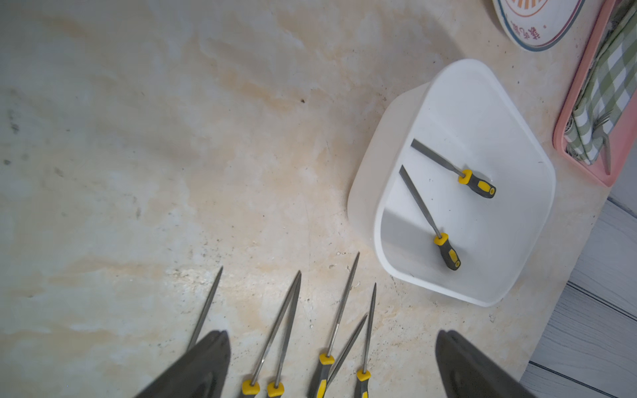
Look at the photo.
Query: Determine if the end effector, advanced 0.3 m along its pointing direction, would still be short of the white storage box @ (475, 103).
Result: No
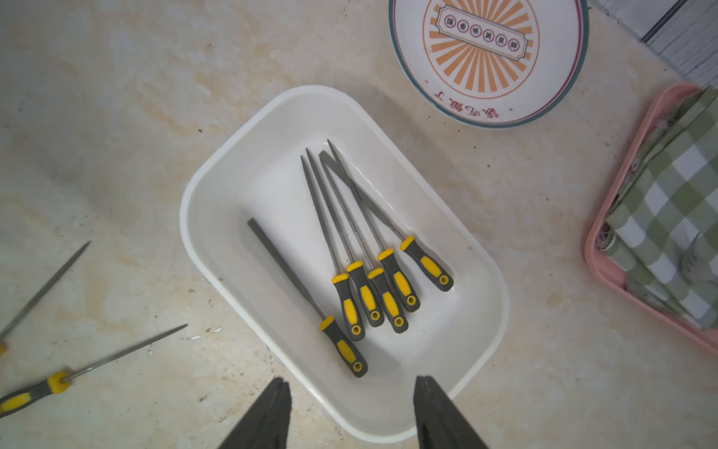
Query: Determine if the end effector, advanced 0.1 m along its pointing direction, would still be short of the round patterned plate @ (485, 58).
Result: Yes
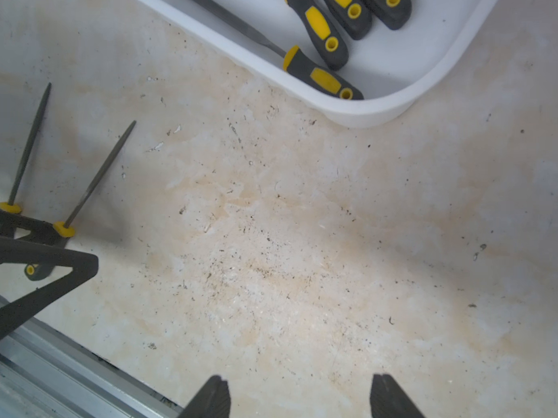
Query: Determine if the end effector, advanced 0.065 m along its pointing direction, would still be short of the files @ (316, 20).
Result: Yes
